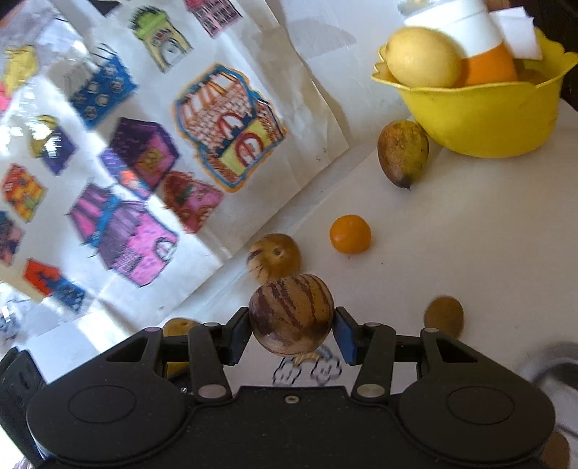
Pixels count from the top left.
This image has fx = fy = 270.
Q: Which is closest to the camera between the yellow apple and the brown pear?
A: the yellow apple
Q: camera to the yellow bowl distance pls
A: 14.0 centimeters
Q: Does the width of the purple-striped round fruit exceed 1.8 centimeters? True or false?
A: true
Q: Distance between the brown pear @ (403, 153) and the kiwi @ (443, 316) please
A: 14.9 centimeters
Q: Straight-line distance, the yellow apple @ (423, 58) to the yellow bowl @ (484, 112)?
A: 6.0 centimeters
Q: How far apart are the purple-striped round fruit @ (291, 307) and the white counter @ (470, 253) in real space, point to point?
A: 14.4 centimeters
